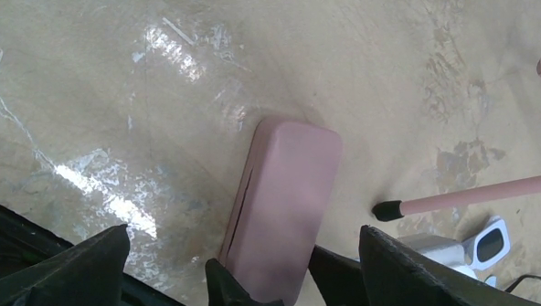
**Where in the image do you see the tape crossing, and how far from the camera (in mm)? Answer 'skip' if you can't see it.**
skip

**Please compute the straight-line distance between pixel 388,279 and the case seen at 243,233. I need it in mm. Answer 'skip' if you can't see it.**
195mm

